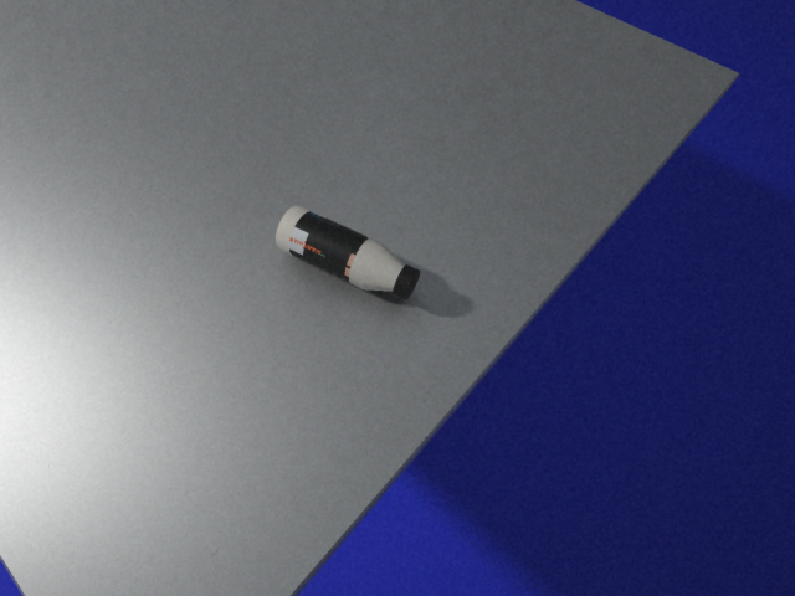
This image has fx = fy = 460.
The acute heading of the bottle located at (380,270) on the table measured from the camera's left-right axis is 28 deg.
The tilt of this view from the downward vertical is 32 deg.
